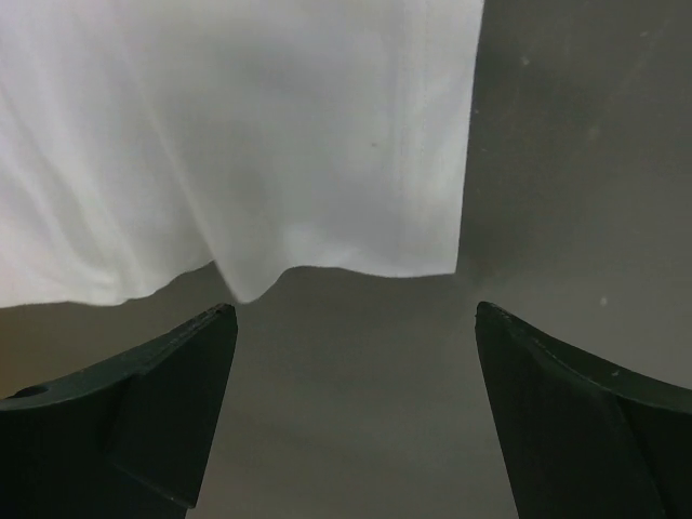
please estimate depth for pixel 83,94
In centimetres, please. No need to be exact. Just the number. 14
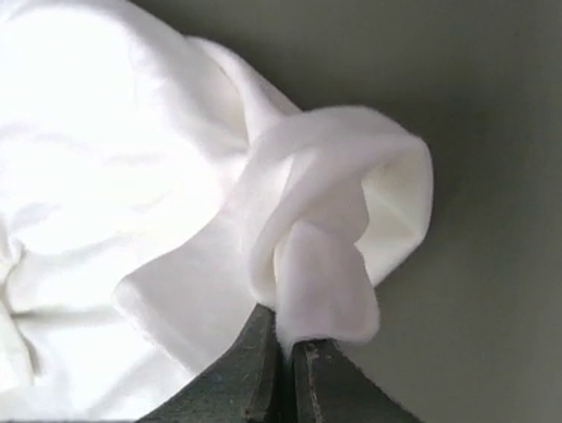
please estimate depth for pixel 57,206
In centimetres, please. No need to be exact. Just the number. 30
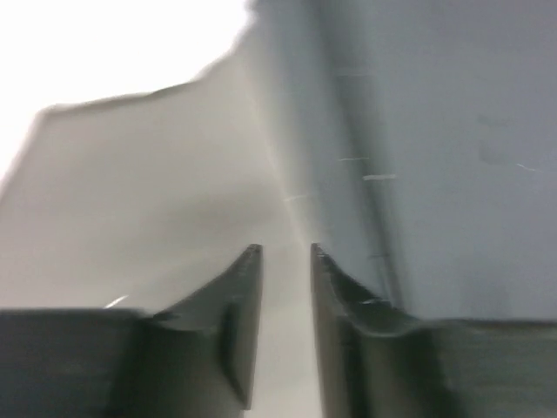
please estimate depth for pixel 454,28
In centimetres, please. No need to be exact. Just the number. 16
